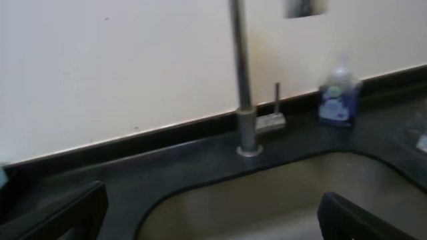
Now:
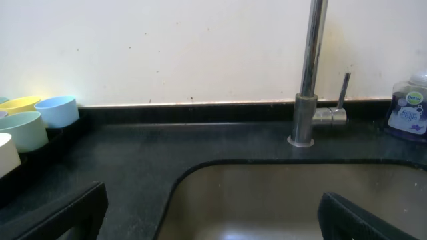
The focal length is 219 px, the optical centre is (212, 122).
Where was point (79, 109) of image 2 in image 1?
[6, 169]
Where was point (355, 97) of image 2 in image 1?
[289, 95]
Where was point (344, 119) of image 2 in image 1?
[283, 122]
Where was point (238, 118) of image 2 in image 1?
[188, 137]
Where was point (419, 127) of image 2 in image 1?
[343, 115]
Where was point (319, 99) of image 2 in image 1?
[259, 103]
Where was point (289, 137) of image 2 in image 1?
[238, 148]
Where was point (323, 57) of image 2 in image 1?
[254, 65]
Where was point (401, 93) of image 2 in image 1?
[324, 87]
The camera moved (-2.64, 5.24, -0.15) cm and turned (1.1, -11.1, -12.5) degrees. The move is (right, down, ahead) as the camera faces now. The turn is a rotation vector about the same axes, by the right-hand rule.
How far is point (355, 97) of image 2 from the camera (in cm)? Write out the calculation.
Match in image 1: (289, 95)
Lens distortion: small
With the camera's turn undone = (289, 95) rotated by (-1.1, 11.1, 12.5) degrees = (344, 121)
Disparity in y = 121 − 97 = 24 px
Pixels from centre = 121 − 122 = -1 px
Depth = (focal length × move down − pixels from centre × move ahead) ÷ disparity = (219 × 5.24 − (-1) × (-0.15)) ÷ 24 = (1147.56 − 0.15) ÷ 24 = 1147.41 ÷ 24 = 47.8 cm
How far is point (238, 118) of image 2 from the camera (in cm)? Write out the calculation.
Match in image 1: (188, 137)
Lens distortion: small
With the camera's turn undone = (188, 137) rotated by (-1.1, 11.1, 12.5) degrees = (227, 140)
Disparity in y = 140 − 118 = 22 px
Pixels from centre = 140 − 122 = 18 px
Depth = (focal length × move down − pixels from centre × move ahead) ÷ disparity = (219 × 5.24 − 18 × (-0.15)) ÷ 22 = (1147.56 − (-2.7)) ÷ 22 = 1150.26 ÷ 22 = 52.3 cm
